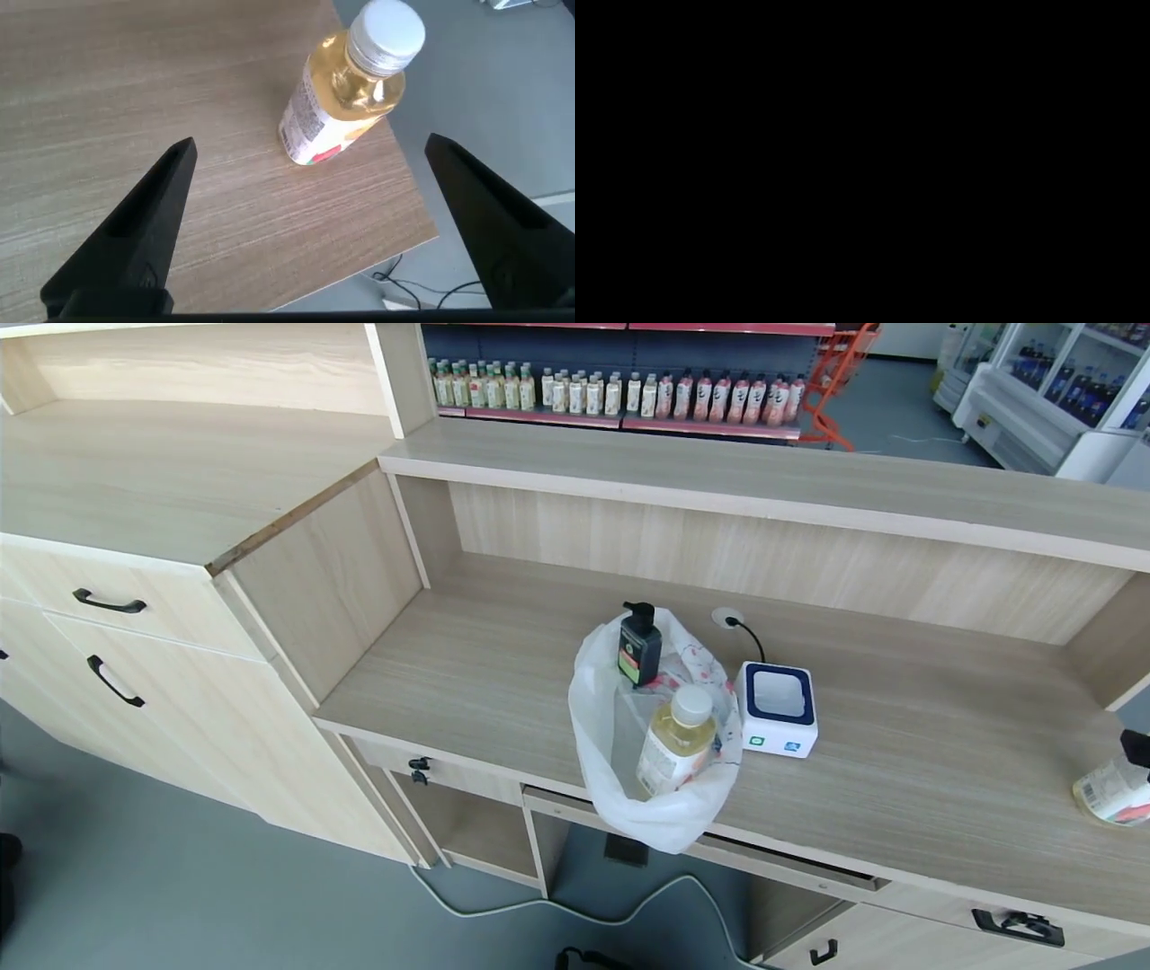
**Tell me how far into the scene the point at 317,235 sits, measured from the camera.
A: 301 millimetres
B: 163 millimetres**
A: 301 millimetres

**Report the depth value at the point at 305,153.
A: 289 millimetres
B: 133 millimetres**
A: 289 millimetres

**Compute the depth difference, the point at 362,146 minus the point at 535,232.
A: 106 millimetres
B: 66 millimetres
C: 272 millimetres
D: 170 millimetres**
C: 272 millimetres

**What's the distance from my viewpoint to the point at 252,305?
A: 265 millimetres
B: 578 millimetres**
A: 265 millimetres

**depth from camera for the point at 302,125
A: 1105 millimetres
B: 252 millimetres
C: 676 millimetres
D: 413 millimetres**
B: 252 millimetres

